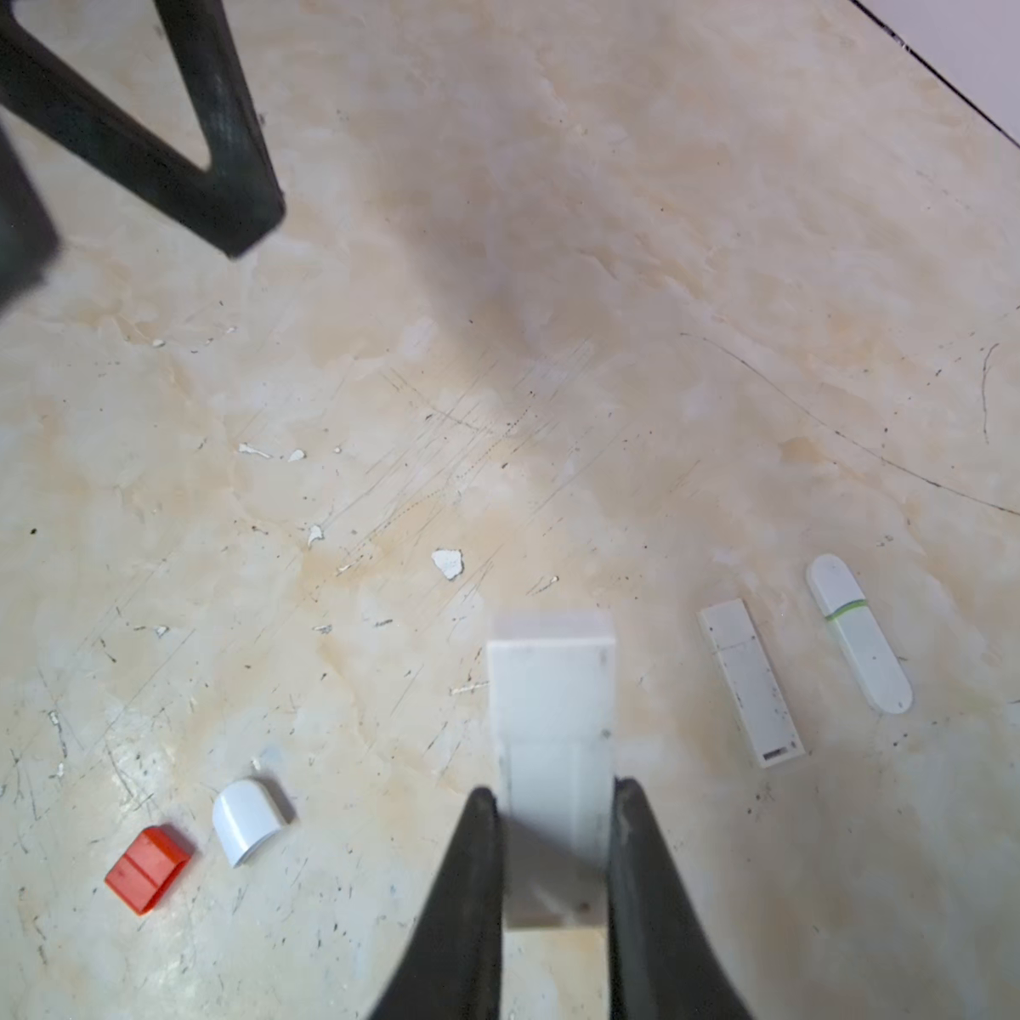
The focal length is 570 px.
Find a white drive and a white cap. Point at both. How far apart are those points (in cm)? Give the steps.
White drive: pixel (552, 682), depth: about 8.5 cm
White cap: pixel (249, 817), depth: about 18.7 cm
Difference across the image: about 12.2 cm
Depth difference = 18.7 - 8.5 = 10.2 cm
Distance = sqrt(difference across the image^2 + depth difference^2) = sqrt(12.2^2 + 10.2^2) = 15.9 cm
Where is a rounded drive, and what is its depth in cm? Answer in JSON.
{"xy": [859, 632], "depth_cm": 22.9}
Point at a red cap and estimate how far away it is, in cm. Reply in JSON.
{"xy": [150, 866], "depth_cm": 17.9}
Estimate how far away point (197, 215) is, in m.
0.12
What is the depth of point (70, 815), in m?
0.19
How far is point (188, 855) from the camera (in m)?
0.19
